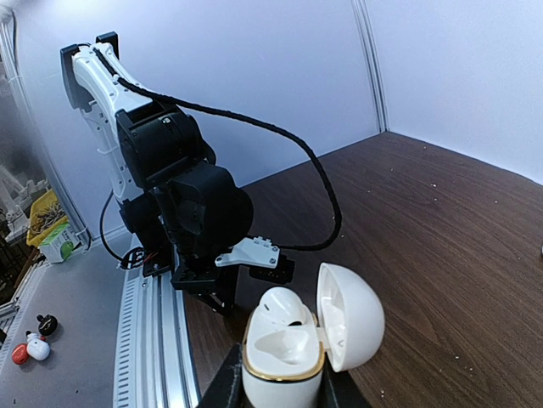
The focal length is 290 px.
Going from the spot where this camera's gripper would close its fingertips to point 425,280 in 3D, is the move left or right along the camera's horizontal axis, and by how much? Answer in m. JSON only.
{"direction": "right", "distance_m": 0.202}

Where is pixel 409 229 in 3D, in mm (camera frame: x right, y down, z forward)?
(224, 45, 446)

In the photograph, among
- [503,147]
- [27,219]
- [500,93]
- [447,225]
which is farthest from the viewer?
[27,219]

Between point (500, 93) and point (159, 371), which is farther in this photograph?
point (500, 93)

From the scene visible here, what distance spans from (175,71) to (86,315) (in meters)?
0.605

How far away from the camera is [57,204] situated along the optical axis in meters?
0.865

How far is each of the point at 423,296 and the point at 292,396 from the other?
33.0 cm

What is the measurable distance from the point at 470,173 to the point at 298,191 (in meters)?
0.400

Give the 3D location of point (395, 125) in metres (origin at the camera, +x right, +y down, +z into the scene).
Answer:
(0.396, -0.253, 0.872)

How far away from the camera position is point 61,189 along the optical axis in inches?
25.43

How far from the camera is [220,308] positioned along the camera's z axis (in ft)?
1.245

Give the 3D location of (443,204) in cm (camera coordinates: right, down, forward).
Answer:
(30.9, 0.4, 47.1)

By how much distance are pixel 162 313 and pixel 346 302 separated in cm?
43.4

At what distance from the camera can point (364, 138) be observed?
86.2 centimetres

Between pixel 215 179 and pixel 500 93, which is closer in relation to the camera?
pixel 215 179

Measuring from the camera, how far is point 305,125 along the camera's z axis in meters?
0.843

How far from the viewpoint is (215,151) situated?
0.784 meters

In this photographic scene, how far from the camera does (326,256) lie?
450 millimetres

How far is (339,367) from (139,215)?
0.553 meters

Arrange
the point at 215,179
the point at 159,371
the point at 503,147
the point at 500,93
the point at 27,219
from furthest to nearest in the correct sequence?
the point at 27,219 > the point at 503,147 > the point at 500,93 > the point at 159,371 > the point at 215,179

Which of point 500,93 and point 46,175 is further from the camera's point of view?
point 46,175

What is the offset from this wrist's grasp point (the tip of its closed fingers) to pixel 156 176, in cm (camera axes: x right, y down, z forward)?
(-11.9, -8.0, 17.6)

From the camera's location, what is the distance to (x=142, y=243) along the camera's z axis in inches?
22.61

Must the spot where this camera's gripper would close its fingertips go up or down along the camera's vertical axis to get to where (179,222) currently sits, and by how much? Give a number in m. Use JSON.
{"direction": "up", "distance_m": 0.034}

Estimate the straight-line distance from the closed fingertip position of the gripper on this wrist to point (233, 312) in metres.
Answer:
0.326

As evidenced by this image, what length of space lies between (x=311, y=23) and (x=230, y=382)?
0.877 metres

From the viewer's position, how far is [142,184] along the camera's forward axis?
0.880 feet
